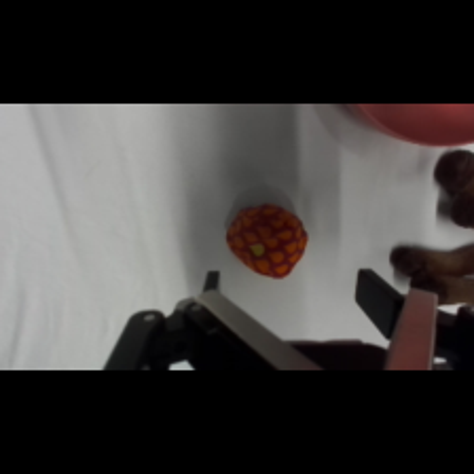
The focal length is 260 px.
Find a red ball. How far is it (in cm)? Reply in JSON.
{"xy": [267, 240], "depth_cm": 21.7}
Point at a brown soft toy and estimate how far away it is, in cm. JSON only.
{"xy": [456, 180], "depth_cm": 23.1}
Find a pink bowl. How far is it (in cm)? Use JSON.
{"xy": [417, 119], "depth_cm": 21.7}
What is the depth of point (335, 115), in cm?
22.7
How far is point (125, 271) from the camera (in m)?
0.268
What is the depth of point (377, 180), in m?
0.245
